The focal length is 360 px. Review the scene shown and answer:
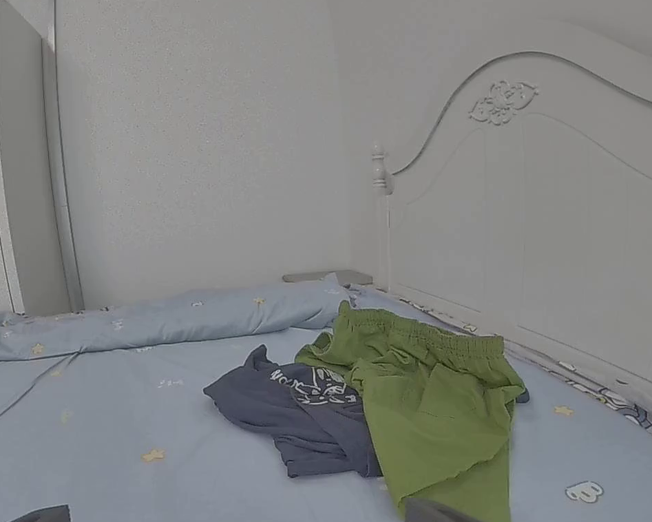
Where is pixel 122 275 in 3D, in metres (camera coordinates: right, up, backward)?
(-1.088, -0.049, -1.721)

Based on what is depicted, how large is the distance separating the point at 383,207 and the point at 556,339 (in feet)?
2.877

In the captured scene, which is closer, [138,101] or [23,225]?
[23,225]

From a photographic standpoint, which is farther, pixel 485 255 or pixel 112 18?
pixel 112 18

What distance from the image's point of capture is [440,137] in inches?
41.88

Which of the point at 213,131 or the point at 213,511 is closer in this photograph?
the point at 213,511

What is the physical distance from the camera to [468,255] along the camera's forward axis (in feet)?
3.248

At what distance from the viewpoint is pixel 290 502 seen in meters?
0.315

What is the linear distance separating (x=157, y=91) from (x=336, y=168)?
3.429 ft

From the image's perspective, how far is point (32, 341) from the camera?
735mm

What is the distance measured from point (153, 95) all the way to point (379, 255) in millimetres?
1407

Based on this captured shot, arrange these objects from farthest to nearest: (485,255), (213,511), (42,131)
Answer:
(42,131), (485,255), (213,511)

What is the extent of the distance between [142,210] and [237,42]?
105.2 cm

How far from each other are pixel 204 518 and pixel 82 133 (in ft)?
6.554

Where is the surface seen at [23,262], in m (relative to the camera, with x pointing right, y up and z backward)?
(-1.265, 0.053, -1.171)

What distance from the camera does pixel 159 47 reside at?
1.682 metres

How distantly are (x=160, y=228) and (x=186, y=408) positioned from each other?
1.484m

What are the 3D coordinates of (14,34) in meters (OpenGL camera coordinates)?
(-1.337, 1.177, -1.154)

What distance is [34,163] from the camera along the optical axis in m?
1.367

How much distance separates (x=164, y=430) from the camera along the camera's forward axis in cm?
43.4

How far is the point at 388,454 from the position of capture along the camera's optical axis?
1.164 ft

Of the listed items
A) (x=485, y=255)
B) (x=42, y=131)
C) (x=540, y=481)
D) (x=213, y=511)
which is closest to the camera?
(x=213, y=511)

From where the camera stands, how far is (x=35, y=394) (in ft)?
1.641
